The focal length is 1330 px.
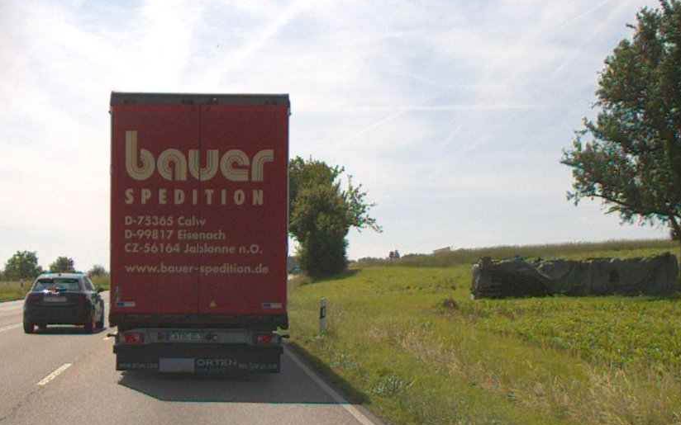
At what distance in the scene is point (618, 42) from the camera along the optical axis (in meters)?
60.6

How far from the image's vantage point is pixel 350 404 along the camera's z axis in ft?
51.4

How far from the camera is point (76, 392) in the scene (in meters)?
16.5

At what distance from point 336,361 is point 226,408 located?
23.0 feet

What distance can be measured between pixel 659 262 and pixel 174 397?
4530 centimetres

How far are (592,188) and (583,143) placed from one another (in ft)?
6.19

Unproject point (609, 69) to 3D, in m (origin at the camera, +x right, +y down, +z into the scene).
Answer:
(11.35, -5.77, 58.98)

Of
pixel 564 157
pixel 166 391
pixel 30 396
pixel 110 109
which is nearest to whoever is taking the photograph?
pixel 30 396

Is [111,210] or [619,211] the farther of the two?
[619,211]

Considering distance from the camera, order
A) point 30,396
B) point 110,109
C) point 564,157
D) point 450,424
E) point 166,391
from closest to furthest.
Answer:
1. point 450,424
2. point 30,396
3. point 166,391
4. point 110,109
5. point 564,157

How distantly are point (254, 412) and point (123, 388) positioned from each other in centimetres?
320

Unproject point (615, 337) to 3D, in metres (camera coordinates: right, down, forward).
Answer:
(6.37, 2.78, 32.00)

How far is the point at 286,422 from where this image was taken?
13.7 meters

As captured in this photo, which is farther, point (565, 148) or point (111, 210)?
point (565, 148)

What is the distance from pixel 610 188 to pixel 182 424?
1807 inches

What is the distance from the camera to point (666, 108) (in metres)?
55.7

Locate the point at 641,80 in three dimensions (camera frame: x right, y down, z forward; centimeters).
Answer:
(1194, -500, 5539)

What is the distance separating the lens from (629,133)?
56.5m

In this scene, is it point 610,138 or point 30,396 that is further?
point 610,138

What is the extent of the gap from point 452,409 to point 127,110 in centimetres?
703

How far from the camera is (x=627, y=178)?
5793 centimetres

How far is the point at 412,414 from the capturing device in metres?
14.2

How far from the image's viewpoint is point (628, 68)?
56.7 meters
